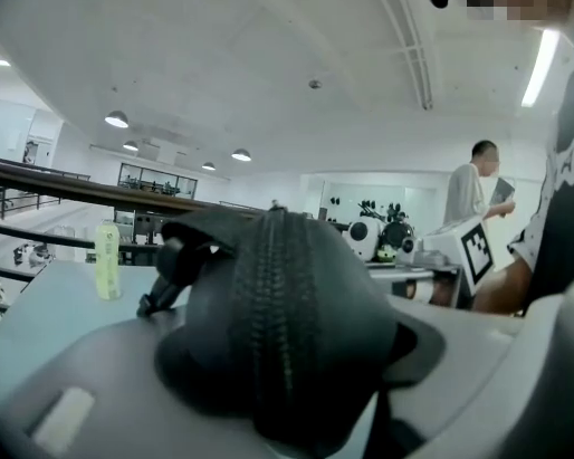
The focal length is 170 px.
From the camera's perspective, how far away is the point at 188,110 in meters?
3.740

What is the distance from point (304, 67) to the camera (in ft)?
7.221

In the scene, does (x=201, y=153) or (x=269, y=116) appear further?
(x=201, y=153)

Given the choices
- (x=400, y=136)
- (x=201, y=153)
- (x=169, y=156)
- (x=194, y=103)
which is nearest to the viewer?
(x=400, y=136)

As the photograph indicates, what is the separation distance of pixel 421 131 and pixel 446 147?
0.589 m

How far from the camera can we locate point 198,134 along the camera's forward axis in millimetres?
5155

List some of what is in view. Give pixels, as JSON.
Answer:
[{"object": "black glasses case", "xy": [286, 337]}]

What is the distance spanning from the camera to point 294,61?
2109 millimetres

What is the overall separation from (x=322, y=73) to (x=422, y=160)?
2.539 meters

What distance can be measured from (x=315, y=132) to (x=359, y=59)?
2.259m

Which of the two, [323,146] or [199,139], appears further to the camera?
[199,139]

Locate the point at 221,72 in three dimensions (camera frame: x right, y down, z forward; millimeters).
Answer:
(-1414, -3121, 2455)

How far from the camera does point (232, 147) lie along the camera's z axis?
19.859 feet

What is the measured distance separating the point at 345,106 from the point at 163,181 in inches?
296.14

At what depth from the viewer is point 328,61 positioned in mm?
1969

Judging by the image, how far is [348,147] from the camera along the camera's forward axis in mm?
3449

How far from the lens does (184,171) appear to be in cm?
657.5

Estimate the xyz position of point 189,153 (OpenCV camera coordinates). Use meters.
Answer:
(-3.953, -2.916, 5.833)
